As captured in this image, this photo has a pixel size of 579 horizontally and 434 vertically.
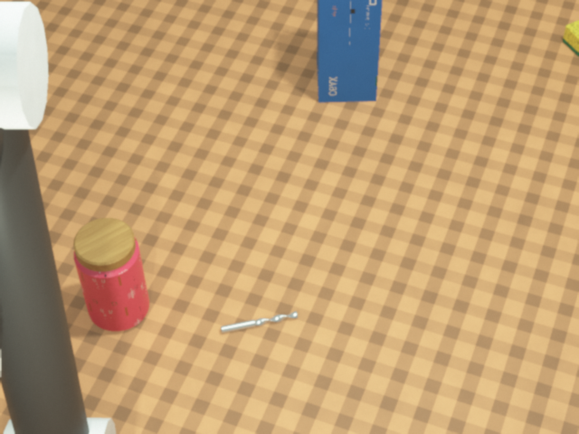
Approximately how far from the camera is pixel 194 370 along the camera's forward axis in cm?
121.9

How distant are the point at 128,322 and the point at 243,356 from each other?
0.431 feet

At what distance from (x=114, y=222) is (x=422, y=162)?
1.371 feet

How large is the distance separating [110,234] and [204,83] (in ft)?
1.26

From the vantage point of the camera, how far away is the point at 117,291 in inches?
46.87

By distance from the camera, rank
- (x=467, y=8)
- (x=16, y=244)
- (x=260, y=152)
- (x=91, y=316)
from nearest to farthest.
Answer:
(x=16, y=244) < (x=91, y=316) < (x=260, y=152) < (x=467, y=8)

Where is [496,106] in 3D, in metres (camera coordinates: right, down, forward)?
(0.268, -0.144, 1.467)

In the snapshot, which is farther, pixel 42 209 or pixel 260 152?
pixel 260 152

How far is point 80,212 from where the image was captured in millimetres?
1363

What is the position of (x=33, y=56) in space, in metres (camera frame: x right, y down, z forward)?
(-0.167, -0.105, 0.741)

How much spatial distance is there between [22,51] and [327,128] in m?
0.77

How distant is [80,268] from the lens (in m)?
1.18

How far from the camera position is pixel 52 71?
1.52 meters

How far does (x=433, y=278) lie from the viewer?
129.2cm

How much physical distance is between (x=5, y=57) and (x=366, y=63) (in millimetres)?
780

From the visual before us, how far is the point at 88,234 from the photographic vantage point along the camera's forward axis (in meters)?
1.18

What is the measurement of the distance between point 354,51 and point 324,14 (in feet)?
0.23

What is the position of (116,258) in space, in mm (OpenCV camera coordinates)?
(-178, 42, 1160)

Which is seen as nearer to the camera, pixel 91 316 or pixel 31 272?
pixel 31 272

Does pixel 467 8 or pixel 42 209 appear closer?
pixel 42 209

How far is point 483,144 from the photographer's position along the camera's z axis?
4.672ft

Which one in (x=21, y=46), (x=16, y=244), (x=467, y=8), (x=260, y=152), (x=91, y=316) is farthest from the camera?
(x=467, y=8)

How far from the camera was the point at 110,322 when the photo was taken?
48.49 inches
